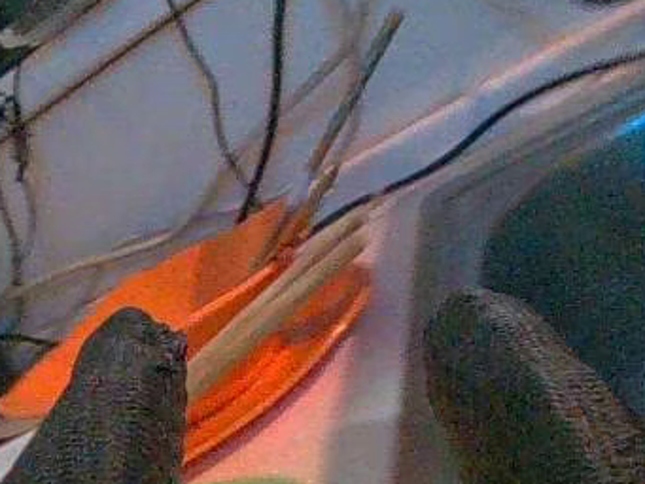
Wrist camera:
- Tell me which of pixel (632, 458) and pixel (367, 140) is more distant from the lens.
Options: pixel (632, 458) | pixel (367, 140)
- pixel (367, 140)
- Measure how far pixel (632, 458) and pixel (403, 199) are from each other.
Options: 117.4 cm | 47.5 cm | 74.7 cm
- 47.5 cm
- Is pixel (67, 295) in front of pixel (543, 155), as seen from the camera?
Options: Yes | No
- No
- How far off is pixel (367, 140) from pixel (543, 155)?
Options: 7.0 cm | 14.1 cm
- 14.1 cm
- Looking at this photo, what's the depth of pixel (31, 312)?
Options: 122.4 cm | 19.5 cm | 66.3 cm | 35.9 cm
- 66.3 cm
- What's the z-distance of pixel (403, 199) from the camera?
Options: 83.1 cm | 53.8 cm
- 53.8 cm
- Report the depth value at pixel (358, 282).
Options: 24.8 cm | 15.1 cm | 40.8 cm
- 40.8 cm
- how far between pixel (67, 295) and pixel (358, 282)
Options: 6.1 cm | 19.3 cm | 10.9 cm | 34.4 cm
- 34.4 cm
